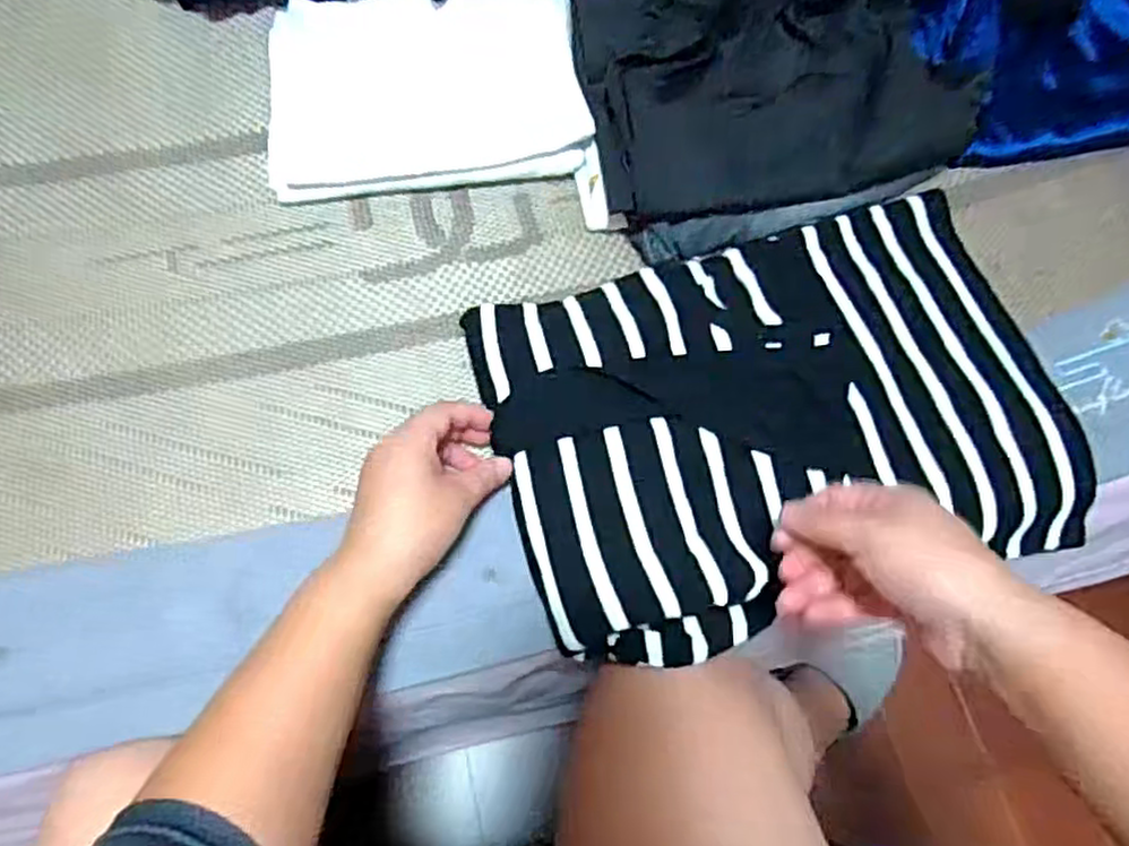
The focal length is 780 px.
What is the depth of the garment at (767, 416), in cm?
53.8
